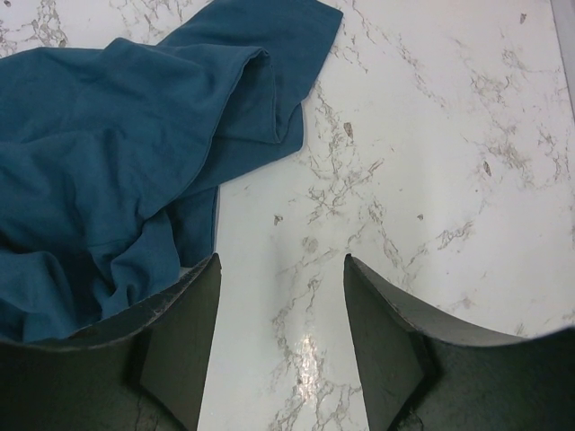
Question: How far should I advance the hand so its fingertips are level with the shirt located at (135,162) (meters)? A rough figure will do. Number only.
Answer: 0.10

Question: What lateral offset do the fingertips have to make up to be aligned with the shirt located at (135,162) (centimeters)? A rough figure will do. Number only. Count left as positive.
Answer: +10

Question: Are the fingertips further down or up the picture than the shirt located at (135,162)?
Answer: down

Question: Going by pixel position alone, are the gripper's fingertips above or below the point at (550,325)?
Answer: above

